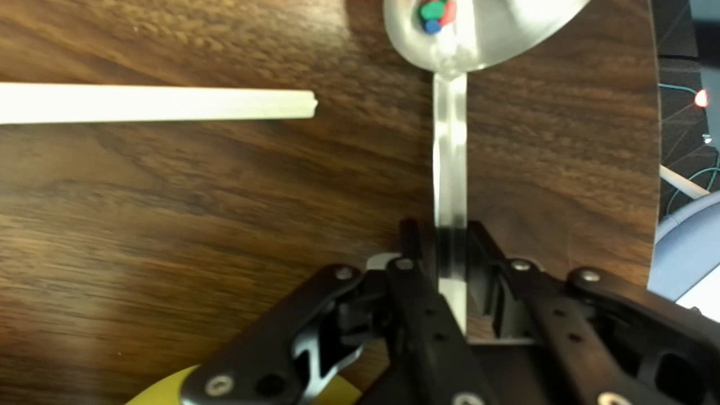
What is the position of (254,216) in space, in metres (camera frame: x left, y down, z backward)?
(0.040, 0.005, -0.154)

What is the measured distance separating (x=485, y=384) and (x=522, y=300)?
0.042 meters

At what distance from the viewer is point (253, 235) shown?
0.156 meters

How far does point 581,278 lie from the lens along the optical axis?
122 millimetres

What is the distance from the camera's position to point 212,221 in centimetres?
15.1

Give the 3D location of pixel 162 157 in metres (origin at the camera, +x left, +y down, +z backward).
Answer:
(0.068, -0.016, -0.141)

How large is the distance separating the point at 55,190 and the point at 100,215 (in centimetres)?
1.5

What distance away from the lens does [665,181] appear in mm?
1377

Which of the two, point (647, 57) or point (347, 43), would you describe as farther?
point (647, 57)

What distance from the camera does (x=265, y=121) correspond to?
0.144m

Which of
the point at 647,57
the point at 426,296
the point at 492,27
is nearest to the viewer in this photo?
the point at 426,296

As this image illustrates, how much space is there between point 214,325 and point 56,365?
0.193ft

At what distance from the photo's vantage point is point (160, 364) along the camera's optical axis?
0.166 meters

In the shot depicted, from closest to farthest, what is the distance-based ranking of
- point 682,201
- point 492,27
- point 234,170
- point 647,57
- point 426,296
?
point 426,296
point 492,27
point 234,170
point 647,57
point 682,201

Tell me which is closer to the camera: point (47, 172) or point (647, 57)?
point (47, 172)

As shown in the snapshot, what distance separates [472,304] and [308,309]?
0.107 m

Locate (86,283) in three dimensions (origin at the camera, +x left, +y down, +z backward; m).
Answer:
(0.100, 0.029, -0.149)

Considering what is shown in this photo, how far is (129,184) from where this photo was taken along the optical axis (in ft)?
0.464

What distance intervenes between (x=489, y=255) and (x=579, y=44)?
0.298ft

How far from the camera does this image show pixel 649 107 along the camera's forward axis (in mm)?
175

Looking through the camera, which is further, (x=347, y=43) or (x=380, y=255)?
(x=380, y=255)

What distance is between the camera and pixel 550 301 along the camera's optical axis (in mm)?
102

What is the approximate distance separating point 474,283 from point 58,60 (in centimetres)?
15.9
